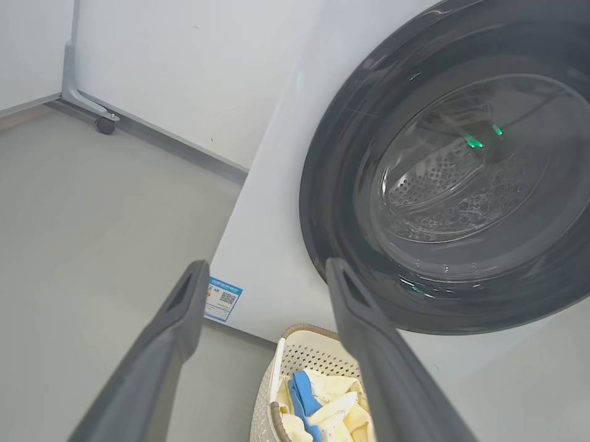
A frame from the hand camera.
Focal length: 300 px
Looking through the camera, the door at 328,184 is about 15 inches away.
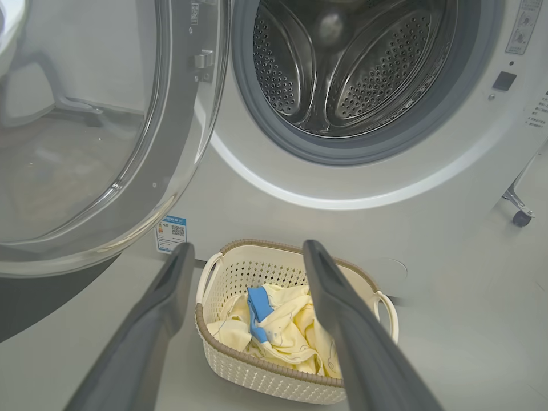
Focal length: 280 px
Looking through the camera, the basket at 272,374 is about 13 inches away.
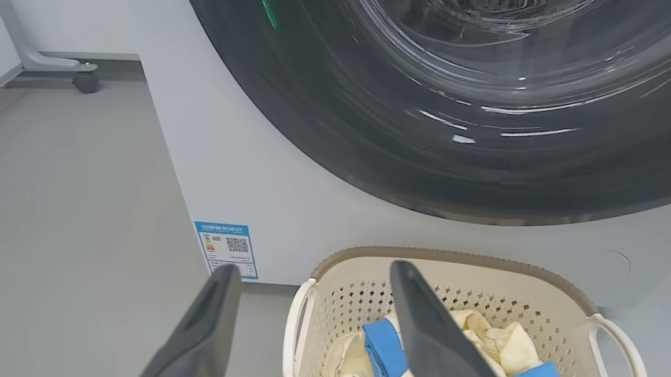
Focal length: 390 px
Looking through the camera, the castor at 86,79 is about 36 inches away.
